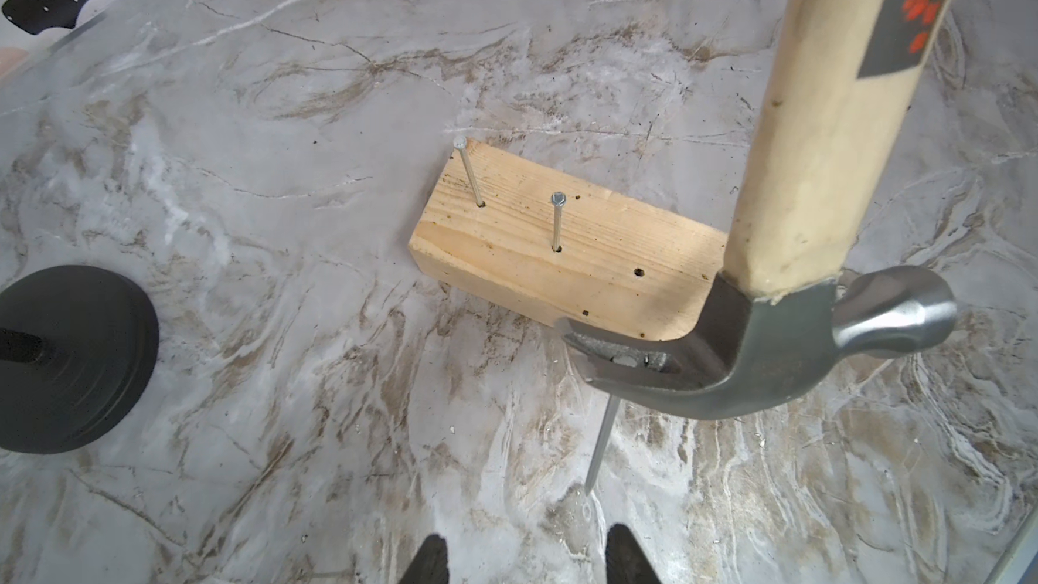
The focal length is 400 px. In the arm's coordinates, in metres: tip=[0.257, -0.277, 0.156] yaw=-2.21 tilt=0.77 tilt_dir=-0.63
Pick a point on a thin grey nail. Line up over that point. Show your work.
Thin grey nail: pixel (601, 435)
Where the gripper would land: (517, 497)
Error right in the image ≈ 0.051 m
Error up in the image ≈ 0.033 m
Image right, in the arm's axes = (cos(yaw), sin(yaw)) = (cos(-2.21), sin(-2.21)) = (-0.597, -0.803)
Image up, in the arm's axes = (-sin(yaw), cos(yaw)) = (0.803, -0.597)
Move = error right * image right + error up * image up = 0.051 * (-0.597, -0.803) + 0.033 * (0.803, -0.597) = (-0.004, -0.061) m
New position = tip + move = (0.257, -0.277) + (-0.004, -0.061) = (0.253, -0.338) m
Length of the move = sqrt((-0.004)^2 + (-0.061)^2) = 0.061 m
Lined up before the move (within 0.02 m)? 0.061 >= 0.02, so no
